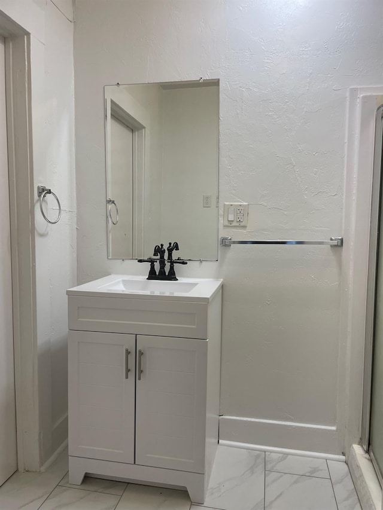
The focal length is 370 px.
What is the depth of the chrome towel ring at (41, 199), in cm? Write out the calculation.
Opposite edges: (44, 186), (51, 224)
True span ≈ 16.8 cm
Apparent span = √((51 - 44)² + (224 - 186)²) = 39 px
Distance = focal length · true span / apparent span = 370 · 16.8 / 39 = 159.4 cm
